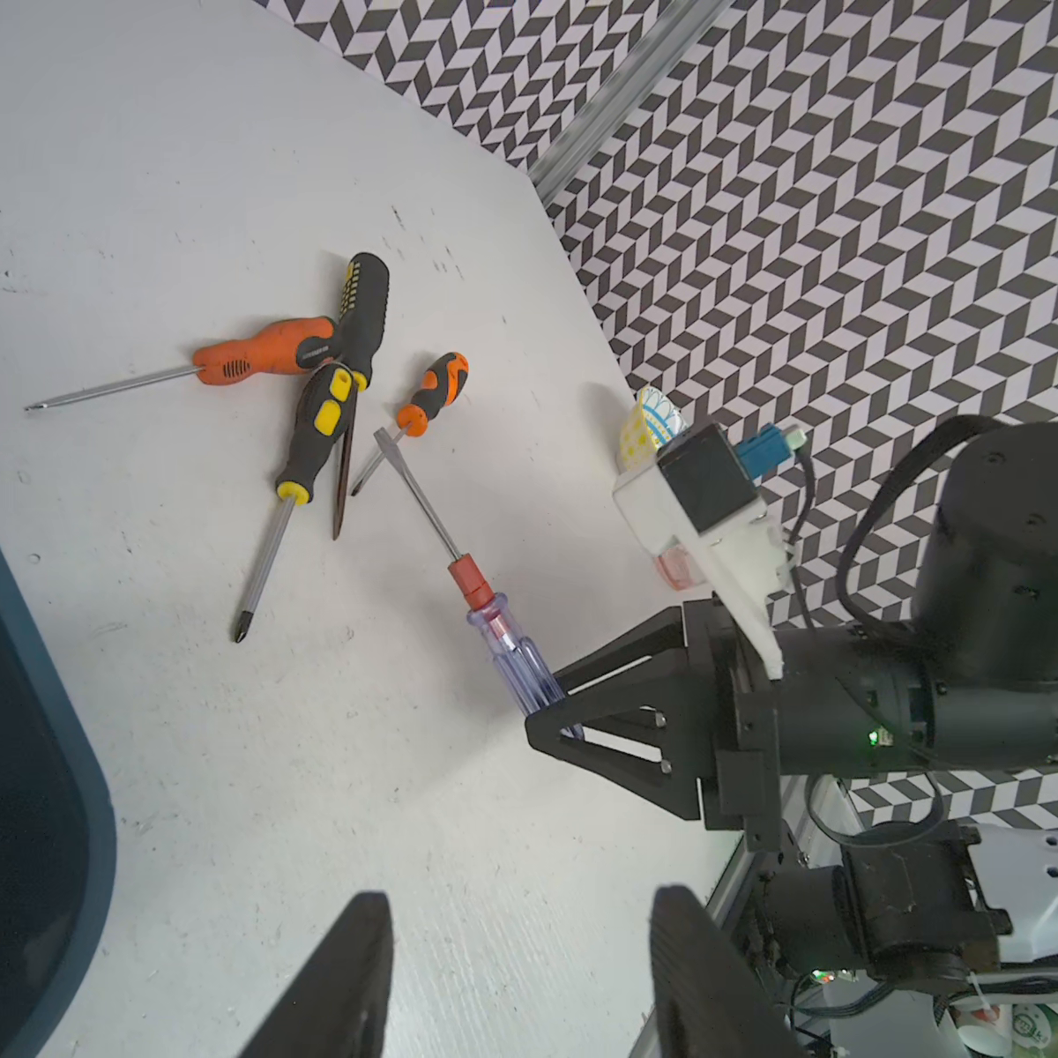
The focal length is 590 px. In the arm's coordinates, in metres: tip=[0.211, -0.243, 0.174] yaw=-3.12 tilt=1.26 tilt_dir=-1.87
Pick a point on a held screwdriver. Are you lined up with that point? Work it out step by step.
Held screwdriver: pixel (500, 631)
Where the gripper would land if lowered straight down: (141, 972)
Gap right in the picture ≈ 0.094 m
Gap up in the picture ≈ 0.125 m
Picture right, in the arm's axes = (cos(yaw), sin(yaw)) = (cos(-3.12), sin(-3.12)) = (-1.000, -0.022)
Picture up, in the arm's axes = (-sin(yaw), cos(yaw)) = (0.022, -1.000)
Move = gap right × picture right + gap up × picture up = 0.094 × (-1.000, -0.022) + 0.125 × (0.022, -1.000) = (-0.091, -0.127) m
Goal = tip + move = (0.211, -0.243) + (-0.091, -0.127) = (0.120, -0.370) m
Distance to move = √((-0.091)² + (-0.127)²) = 0.156 m
Lined up (within 0.02 m)? 0.156 ≥ 0.02, so no
